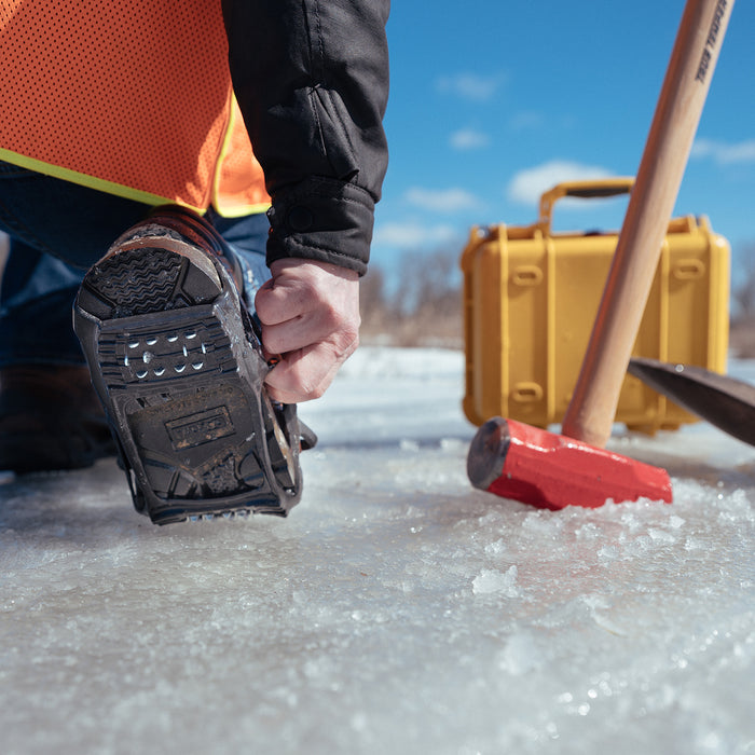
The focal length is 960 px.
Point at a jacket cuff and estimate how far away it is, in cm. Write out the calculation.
Pixel: (323, 223)
Edge pixels: (270, 220), (371, 227)
Size in the image = √((371 − 270)² + (227 − 220)²) = 101 px
Physical size ≈ 8.8 cm
Depth = focal length × physical size / size in the image = 960 × 8.8 / 101 = 83.6 cm
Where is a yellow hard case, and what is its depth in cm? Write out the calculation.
Pixel: (562, 312)
Edge pixels: (465, 333), (728, 290)
Size in the image = √((728 − 465)² + (333 − 290)²) = 266 px
Physical size ≈ 38.8 cm
Depth = focal length × physical size / size in the image = 960 × 38.8 / 266 = 140.0 cm
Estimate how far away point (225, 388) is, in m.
0.831
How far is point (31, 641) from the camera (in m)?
0.688
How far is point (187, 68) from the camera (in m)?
0.927
